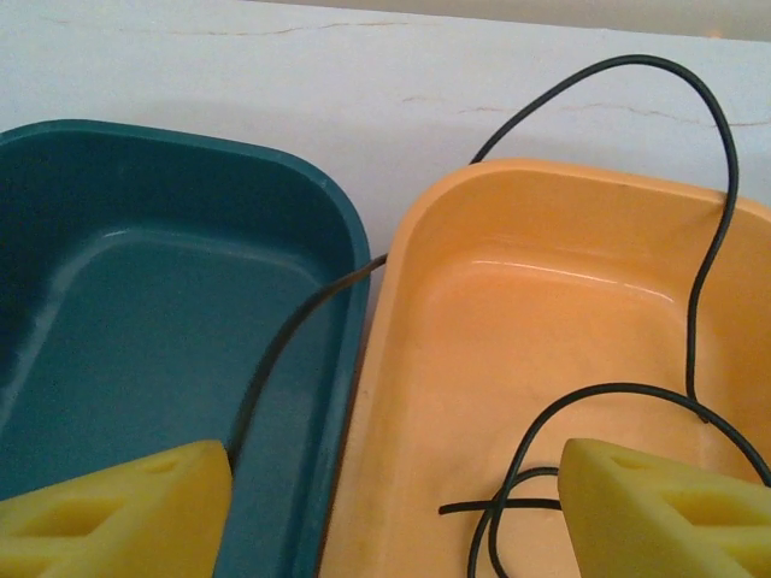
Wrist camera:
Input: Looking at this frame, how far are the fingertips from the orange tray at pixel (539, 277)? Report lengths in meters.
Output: 0.152 m
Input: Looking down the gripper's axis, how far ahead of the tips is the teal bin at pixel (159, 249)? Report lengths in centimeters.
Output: 14.3 cm
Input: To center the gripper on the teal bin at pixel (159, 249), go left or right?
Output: left
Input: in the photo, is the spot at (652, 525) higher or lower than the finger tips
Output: lower
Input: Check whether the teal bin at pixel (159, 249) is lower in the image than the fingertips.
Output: no
